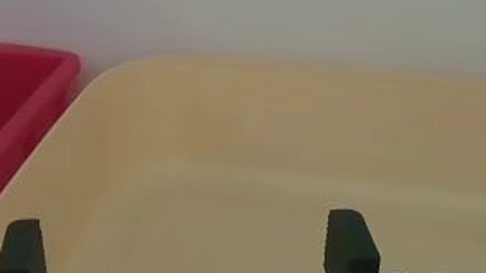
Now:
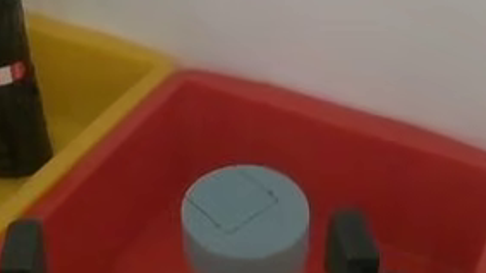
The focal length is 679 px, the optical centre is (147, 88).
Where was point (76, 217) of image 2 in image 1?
out of view
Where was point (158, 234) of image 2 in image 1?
out of view
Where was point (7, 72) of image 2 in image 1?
out of view
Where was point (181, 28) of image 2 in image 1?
out of view
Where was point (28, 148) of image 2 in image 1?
out of view
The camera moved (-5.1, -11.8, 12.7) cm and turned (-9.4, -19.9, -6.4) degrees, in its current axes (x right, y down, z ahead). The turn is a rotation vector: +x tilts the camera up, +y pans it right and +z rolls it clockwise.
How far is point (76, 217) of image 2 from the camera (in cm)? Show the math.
Same point in image 1: out of view, so can't triangulate
Depth by eye ≈ 29.6 cm
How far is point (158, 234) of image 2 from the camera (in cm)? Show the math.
Same point in image 1: out of view, so can't triangulate
Depth by eye ≈ 34.2 cm
